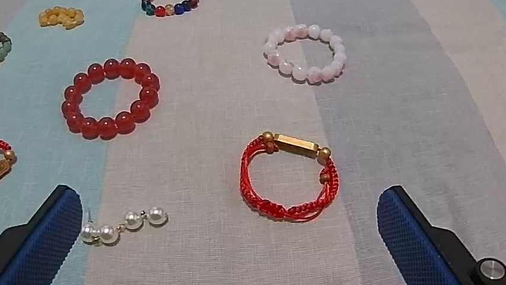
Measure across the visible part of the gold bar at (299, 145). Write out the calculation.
Physical size ~ 2.8 cm
Edge pixels: (274, 140), (317, 150)
Apparent size = sqrt((317 - 274)**2 + (150 - 140)**2) = 44 px
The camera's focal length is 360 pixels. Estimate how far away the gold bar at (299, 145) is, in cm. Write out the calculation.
Distance = focal length * physical size / apparent size = 360 * 2.8 / 44 = 22.9 cm
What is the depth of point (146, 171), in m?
0.220
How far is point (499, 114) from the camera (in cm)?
25.4
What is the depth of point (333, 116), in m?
0.254
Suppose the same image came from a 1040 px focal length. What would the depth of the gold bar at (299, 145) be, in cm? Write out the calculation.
Distance = focal length * physical size / apparent size = 1040 * 2.8 / 44 = 66.2 cm
